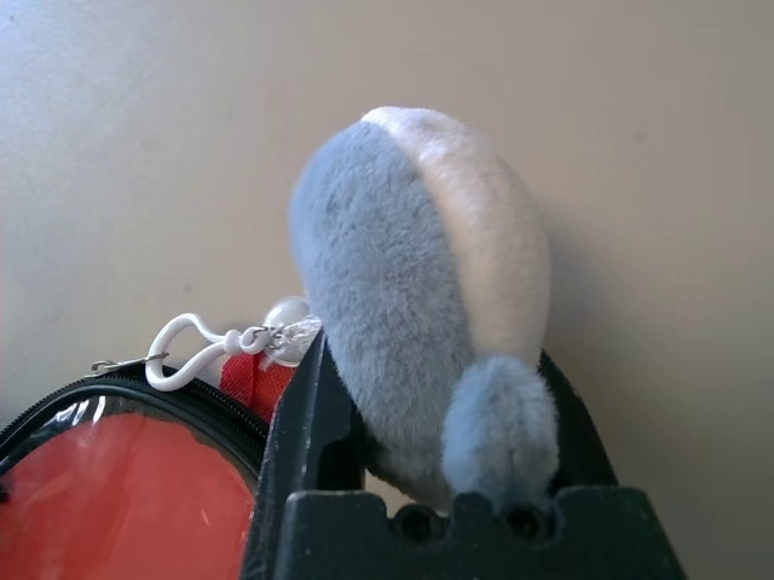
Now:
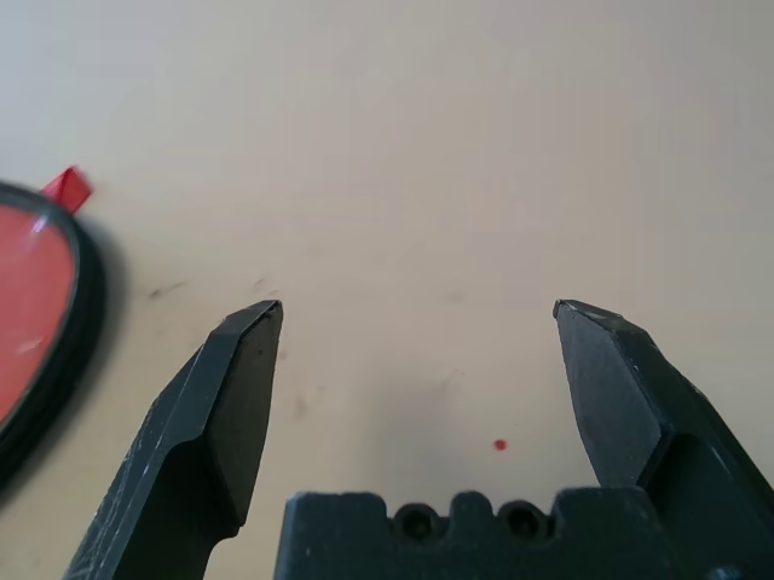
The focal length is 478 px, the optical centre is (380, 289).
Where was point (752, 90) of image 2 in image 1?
out of view
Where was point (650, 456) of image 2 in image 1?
on the gripper
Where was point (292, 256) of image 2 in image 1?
out of view
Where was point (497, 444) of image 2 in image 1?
out of view
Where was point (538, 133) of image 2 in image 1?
out of view
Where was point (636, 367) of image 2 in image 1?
on the gripper
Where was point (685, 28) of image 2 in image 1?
out of view
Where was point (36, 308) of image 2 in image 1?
out of view
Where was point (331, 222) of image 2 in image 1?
out of view
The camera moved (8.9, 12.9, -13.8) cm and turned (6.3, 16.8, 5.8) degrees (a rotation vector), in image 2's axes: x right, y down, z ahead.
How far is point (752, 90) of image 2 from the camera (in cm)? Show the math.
In image 1: out of view, so can't triangulate
Depth: about 22.6 cm
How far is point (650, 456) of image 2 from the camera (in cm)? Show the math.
In image 1: it moves with the camera, so can't triangulate
Depth: about 7.8 cm
